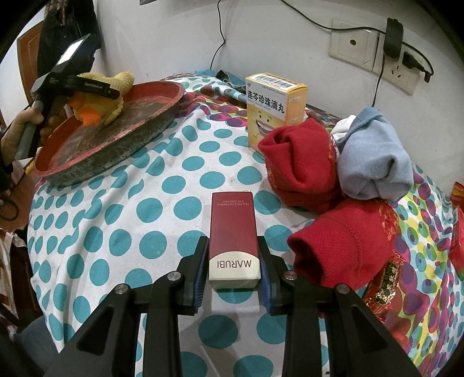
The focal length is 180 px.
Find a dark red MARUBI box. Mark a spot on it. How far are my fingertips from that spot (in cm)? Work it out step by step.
Where the fingertips would meet: at (232, 246), depth ≈ 12.9 cm
Dark red MARUBI box: at (234, 258), depth ≈ 9.6 cm
Forward = object depth - fingertip depth = 9.6 - 12.9 = -3.3 cm
Right of the fingertips ≈ 0.1 cm
Down from the fingertips ≈ -0.2 cm
Total distance = √(forward² + right² + down²) = √((-3.3)² + 0.1² + (-0.2)²) = 3.3 cm
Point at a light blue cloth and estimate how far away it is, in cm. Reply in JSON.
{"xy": [374, 166], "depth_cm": 7.7}
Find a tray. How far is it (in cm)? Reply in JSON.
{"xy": [89, 152], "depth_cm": 15.1}
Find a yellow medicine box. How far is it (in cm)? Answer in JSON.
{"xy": [276, 101], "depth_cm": 13.1}
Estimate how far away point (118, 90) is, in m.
0.26
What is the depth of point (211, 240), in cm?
10.3
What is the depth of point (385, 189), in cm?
8.2
